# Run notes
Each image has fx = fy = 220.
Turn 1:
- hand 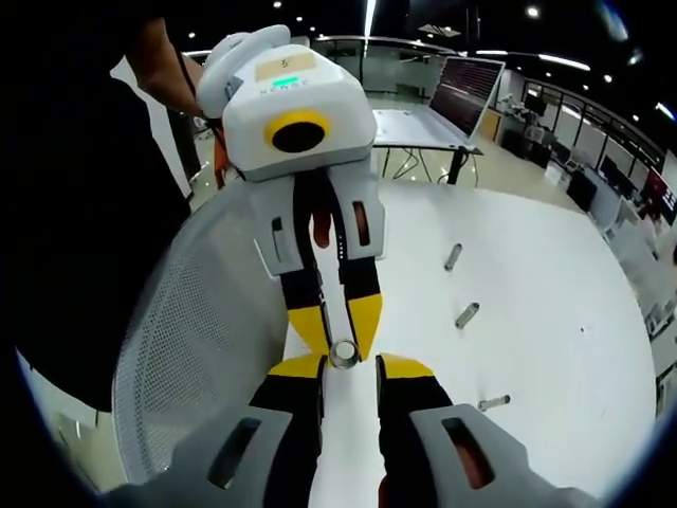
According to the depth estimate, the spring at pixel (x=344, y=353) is 138 mm from the camera.
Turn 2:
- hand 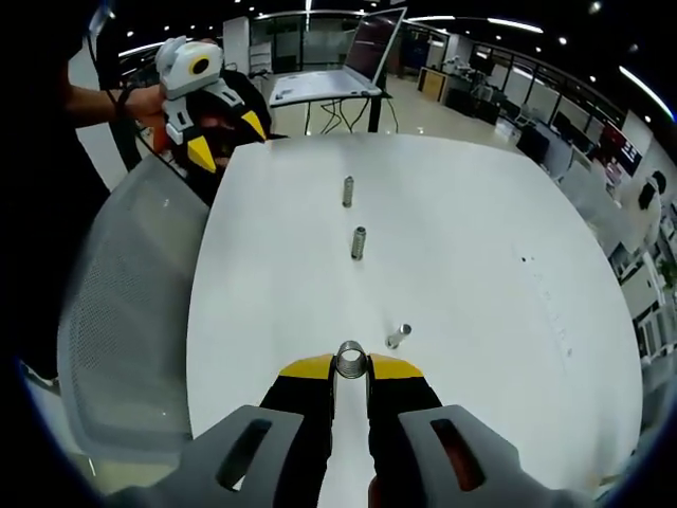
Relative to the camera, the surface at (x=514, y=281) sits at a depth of 314 mm.
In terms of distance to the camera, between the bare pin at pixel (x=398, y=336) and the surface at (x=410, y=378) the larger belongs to the bare pin at pixel (x=398, y=336).
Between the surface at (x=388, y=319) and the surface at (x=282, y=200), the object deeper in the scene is the surface at (x=282, y=200).
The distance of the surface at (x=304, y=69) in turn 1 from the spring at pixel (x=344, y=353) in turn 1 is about 157 mm.
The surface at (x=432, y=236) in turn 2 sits 358 mm from the camera.
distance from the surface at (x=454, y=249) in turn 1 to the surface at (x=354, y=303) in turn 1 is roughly 270 mm
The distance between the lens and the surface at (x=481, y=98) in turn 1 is 346 mm.
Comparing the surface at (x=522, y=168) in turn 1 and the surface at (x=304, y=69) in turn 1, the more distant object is the surface at (x=522, y=168) in turn 1.
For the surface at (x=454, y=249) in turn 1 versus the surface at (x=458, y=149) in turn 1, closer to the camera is the surface at (x=454, y=249) in turn 1.
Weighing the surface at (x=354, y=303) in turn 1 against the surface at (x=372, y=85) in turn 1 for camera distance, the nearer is the surface at (x=354, y=303) in turn 1.
